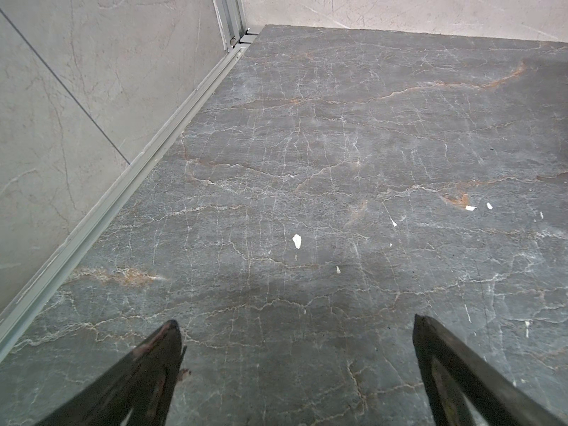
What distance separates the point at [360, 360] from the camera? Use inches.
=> ~5.2 in
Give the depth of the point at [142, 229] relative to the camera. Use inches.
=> ~7.6 in
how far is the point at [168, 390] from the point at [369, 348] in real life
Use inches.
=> ~3.9 in
